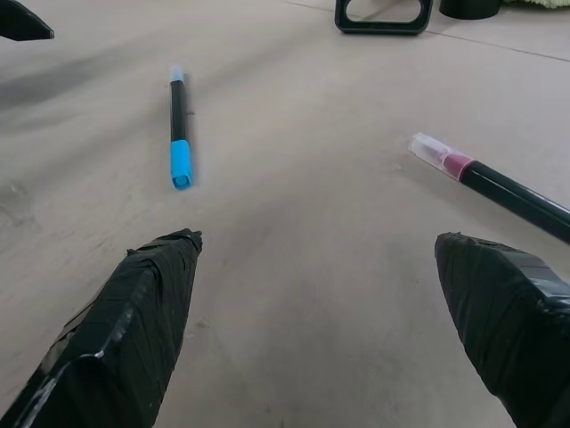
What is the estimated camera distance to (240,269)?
0.135 metres

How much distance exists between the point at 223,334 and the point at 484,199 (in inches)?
4.69

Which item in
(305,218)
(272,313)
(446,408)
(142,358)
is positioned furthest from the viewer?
(305,218)

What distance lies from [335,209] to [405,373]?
0.230 ft

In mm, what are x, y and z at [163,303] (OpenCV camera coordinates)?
(-25, 19, 73)

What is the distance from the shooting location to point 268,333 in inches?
4.62

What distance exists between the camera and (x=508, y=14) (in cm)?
27.4

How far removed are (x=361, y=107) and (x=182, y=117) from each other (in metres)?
0.106

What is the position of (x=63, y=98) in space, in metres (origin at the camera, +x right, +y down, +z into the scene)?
(-0.163, -0.085, 0.258)

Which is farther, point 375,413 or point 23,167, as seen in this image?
point 23,167

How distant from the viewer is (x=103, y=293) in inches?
2.50

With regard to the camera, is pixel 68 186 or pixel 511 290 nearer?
pixel 511 290

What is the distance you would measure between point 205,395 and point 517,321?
0.086 meters

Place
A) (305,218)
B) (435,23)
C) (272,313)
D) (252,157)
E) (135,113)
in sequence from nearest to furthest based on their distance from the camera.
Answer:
(272,313), (305,218), (252,157), (135,113), (435,23)

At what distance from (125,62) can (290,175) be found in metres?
0.208

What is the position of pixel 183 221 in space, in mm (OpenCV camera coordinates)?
(-44, 4, 158)

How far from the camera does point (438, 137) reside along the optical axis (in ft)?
0.581

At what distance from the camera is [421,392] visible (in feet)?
0.330

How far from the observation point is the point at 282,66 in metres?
0.252

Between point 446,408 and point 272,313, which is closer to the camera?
point 446,408

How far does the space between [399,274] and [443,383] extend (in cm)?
3.8

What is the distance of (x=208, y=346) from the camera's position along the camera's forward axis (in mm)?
115

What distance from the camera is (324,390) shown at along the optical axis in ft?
0.343
